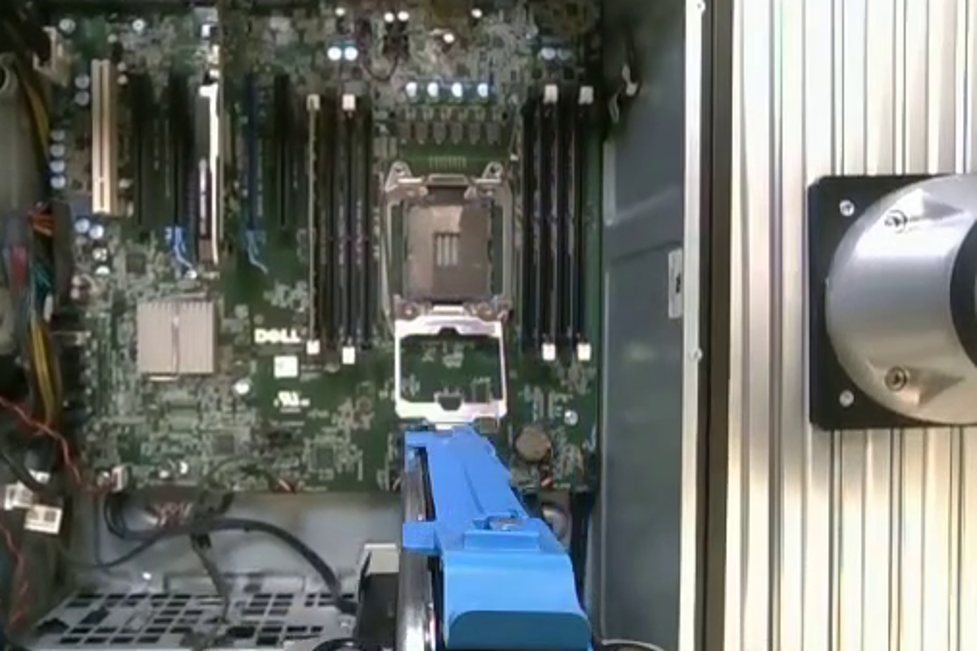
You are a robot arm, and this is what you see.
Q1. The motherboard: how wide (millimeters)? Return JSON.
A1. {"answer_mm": 306}

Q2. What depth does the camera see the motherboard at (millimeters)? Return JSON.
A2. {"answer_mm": 440}

